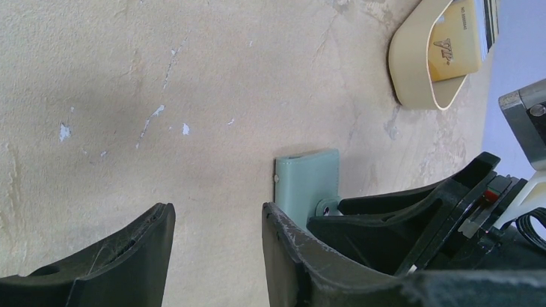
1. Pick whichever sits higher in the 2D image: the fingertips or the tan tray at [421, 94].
The tan tray at [421, 94] is higher in the 2D image.
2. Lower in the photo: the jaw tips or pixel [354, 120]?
The jaw tips are lower in the photo.
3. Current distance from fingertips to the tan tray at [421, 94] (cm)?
29.3 cm in a straight line.
